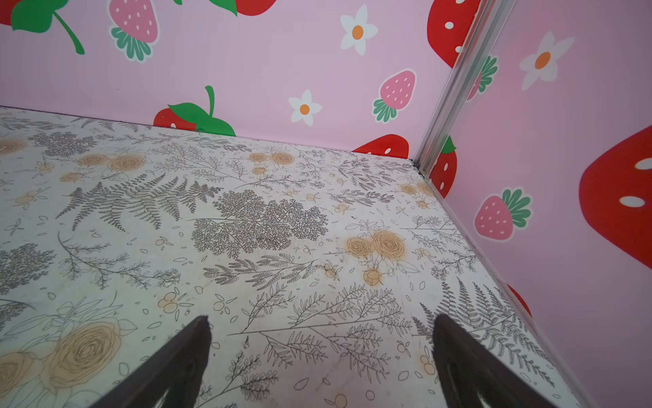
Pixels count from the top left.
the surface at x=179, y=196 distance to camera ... 284 mm.
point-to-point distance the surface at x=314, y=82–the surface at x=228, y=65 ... 152 mm.
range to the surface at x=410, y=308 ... 222 mm.
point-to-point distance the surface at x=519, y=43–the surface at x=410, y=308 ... 384 mm.
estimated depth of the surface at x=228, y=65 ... 393 mm.
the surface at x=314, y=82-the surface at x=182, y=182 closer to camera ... The surface at x=182, y=182.
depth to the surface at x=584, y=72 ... 251 mm.
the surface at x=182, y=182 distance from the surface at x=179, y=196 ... 28 mm.
